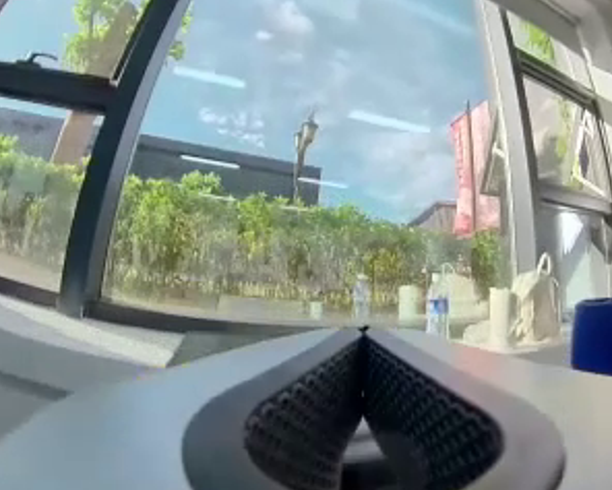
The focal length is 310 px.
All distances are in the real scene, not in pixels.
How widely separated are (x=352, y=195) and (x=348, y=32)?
2.427 feet

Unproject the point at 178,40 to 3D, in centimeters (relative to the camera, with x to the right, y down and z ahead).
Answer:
(-50.2, -72.7, 98.1)

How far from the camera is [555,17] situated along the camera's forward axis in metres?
1.413

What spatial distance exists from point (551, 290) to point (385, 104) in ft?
3.257

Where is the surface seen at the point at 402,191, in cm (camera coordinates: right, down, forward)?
(37.8, -20.7, 118.1)

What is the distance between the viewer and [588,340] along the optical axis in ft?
0.441

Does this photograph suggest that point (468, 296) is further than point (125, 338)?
Yes

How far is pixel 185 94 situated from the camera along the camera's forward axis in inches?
39.04

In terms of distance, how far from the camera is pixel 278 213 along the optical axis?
106.6cm

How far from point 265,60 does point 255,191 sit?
51.0 cm

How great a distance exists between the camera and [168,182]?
0.985m

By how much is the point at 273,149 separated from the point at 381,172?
42.3 centimetres

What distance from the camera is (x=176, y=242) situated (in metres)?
0.989

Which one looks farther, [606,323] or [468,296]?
[468,296]

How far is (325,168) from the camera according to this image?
1.108 metres

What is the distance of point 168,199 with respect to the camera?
98.3 centimetres

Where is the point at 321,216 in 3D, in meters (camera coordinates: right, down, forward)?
(0.053, -0.101, 1.102)

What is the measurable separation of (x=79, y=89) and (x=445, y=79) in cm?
153.4

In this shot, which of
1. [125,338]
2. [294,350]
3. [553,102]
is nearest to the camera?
[294,350]

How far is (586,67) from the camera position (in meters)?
1.473

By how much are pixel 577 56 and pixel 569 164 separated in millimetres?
879

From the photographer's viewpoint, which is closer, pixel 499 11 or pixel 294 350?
pixel 294 350

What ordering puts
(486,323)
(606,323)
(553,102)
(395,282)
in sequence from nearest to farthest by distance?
(606,323)
(486,323)
(395,282)
(553,102)
